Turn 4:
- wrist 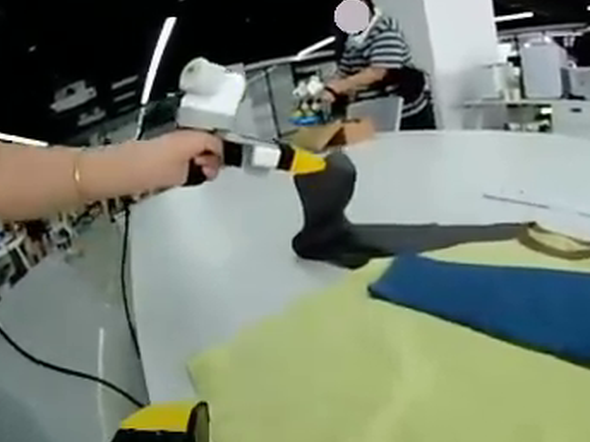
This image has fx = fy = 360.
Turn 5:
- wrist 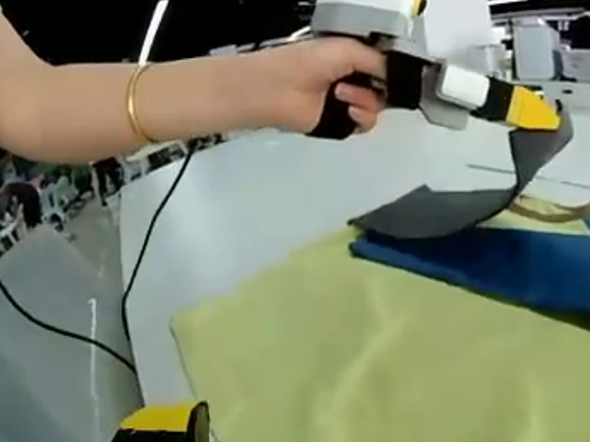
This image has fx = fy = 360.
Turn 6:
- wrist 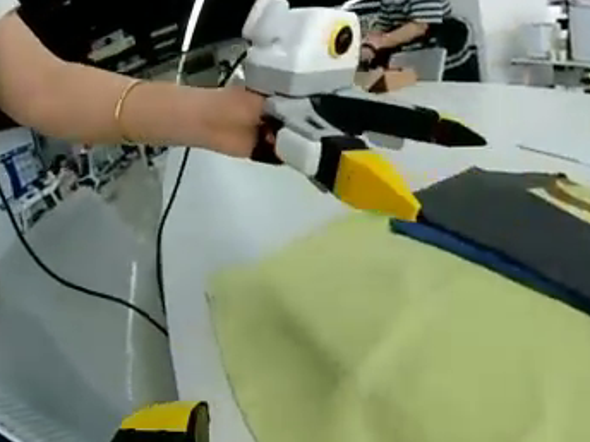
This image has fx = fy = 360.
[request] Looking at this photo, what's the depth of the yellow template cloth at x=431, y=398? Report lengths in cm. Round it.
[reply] 18 centimeters.
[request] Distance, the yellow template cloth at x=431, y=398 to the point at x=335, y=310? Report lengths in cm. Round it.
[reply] 12 centimeters.
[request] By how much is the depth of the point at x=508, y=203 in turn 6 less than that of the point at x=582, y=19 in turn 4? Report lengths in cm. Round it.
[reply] 358 centimeters.
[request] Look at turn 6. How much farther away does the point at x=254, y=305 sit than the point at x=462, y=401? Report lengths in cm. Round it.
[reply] 16 centimeters.
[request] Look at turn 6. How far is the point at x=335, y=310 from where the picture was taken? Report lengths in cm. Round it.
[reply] 29 centimeters.
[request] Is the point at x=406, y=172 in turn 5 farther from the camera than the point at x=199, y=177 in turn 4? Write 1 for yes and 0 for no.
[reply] 1
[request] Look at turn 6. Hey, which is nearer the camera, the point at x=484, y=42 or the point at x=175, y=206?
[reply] The point at x=175, y=206.
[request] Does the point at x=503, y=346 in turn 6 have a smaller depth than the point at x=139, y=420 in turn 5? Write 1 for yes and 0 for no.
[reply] 0
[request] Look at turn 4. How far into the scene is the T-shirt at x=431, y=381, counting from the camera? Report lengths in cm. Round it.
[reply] 23 centimeters.
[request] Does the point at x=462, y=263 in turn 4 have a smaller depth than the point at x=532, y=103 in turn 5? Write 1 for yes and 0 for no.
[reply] 0
